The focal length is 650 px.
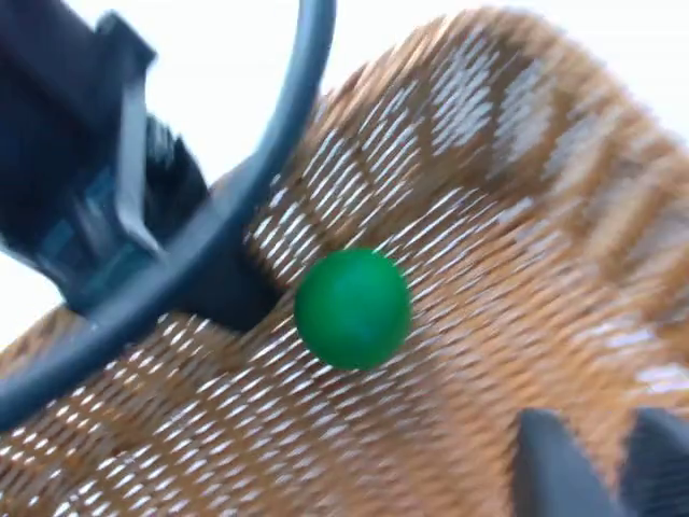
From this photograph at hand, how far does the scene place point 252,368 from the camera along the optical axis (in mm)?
279

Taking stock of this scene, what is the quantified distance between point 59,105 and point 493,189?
179mm

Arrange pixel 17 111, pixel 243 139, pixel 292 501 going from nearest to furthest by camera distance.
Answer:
pixel 17 111, pixel 292 501, pixel 243 139

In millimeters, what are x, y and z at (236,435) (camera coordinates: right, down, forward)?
(-44, 66, 273)

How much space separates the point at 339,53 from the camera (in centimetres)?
38.5

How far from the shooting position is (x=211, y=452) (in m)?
0.27

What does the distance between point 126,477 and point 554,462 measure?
0.726ft

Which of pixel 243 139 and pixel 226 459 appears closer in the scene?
pixel 226 459

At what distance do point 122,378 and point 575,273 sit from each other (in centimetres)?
18.5

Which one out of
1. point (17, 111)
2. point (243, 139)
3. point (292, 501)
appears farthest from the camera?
point (243, 139)

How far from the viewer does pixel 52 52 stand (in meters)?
0.15

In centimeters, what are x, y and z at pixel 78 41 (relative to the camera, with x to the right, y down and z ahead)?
(-6.4, -5.7, 16.0)

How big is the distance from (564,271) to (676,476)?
0.16m

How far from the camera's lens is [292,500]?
0.26 m

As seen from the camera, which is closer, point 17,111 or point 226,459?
point 17,111

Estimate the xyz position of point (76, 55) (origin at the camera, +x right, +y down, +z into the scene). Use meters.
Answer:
(-0.064, -0.054, 0.160)

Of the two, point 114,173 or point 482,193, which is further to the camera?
point 482,193

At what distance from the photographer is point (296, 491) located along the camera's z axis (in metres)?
0.26

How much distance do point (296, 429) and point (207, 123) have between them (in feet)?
0.66

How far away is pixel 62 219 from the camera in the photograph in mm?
174

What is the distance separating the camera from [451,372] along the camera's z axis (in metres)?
0.27

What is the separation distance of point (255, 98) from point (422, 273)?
0.17 meters

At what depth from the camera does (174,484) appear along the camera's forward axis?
0.27m
